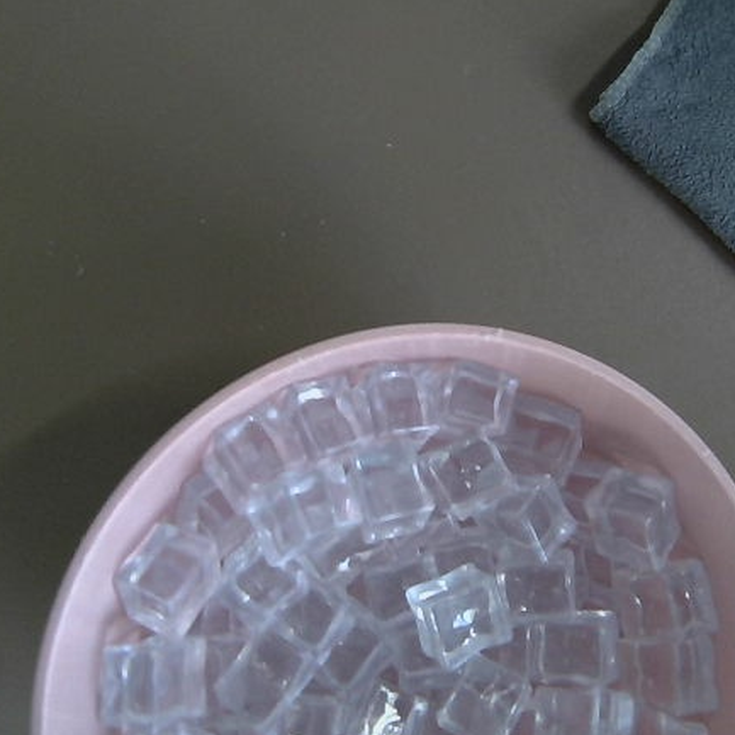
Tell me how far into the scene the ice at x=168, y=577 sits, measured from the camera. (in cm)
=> Around 23.2 centimetres
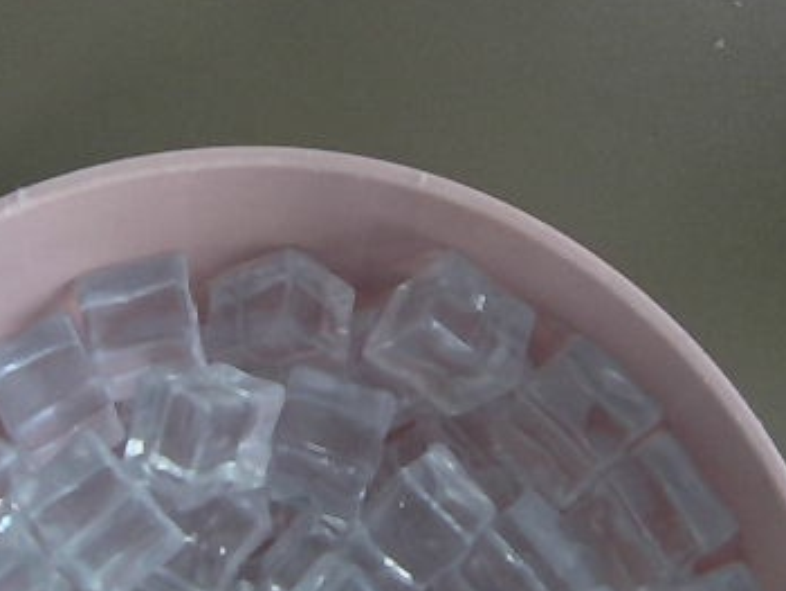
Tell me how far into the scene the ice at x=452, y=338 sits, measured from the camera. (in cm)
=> Around 20.0 centimetres
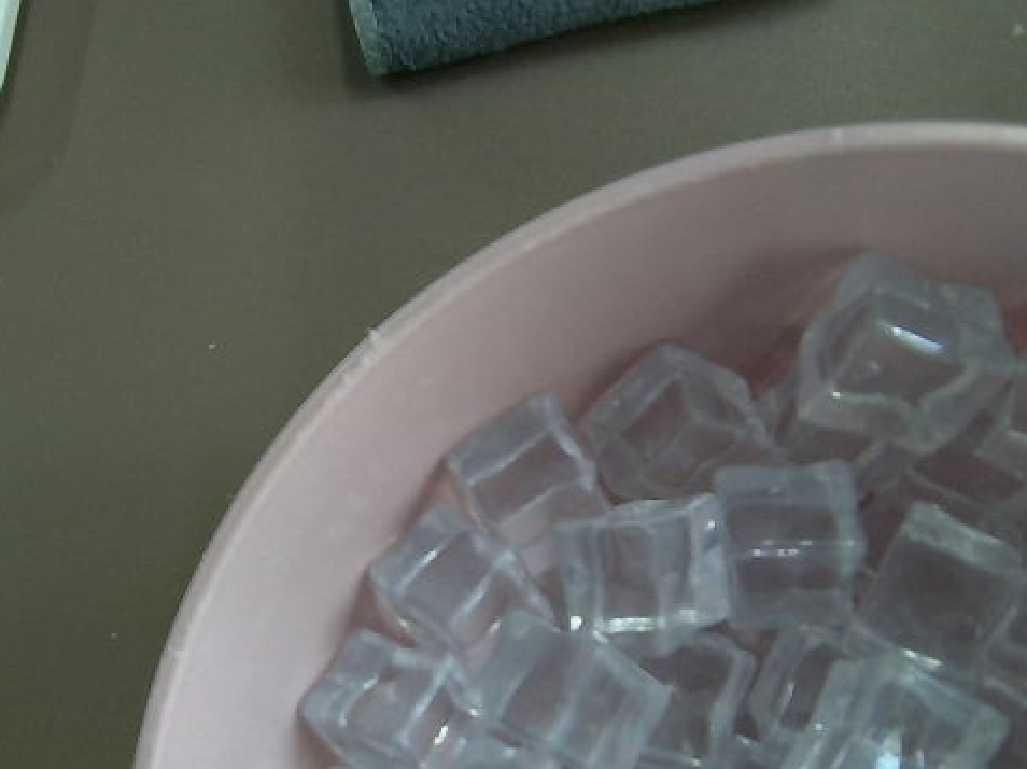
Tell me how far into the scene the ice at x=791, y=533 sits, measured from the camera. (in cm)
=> Around 16.7 centimetres
